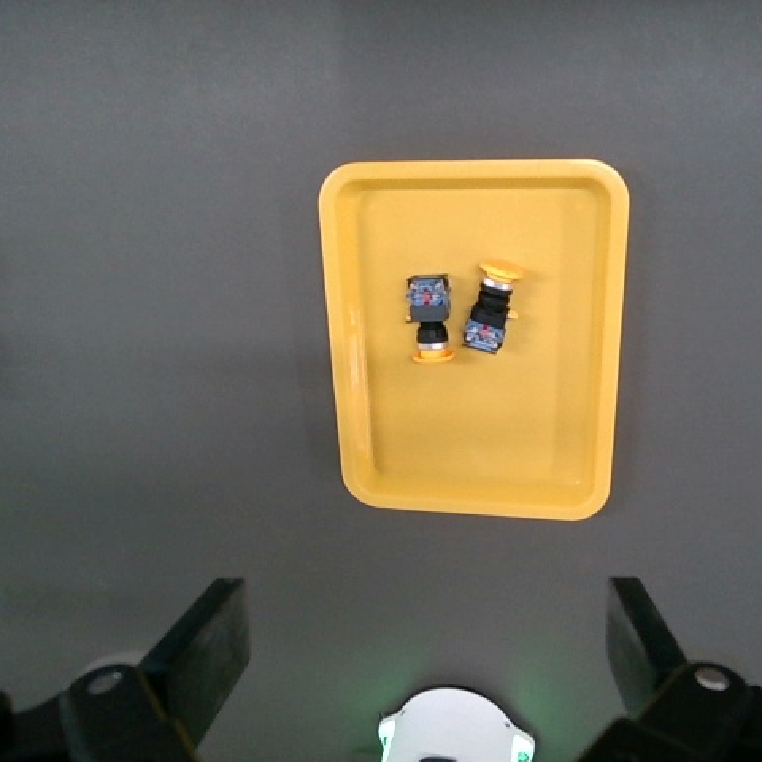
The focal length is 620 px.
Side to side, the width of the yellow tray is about 10 inches.
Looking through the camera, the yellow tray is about 24 inches away.
